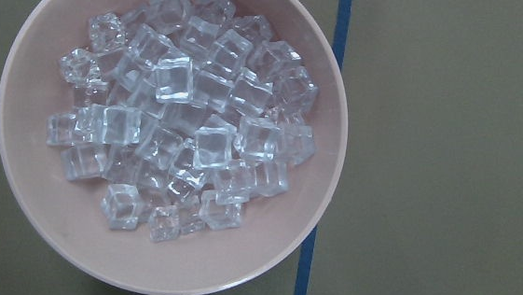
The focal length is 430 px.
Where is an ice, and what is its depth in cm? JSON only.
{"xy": [85, 160], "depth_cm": 29.6}
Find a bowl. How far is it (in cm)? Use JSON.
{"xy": [204, 262], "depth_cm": 27.8}
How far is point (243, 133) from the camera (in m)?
0.285
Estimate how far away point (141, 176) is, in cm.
29.4
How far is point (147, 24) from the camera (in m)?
0.291
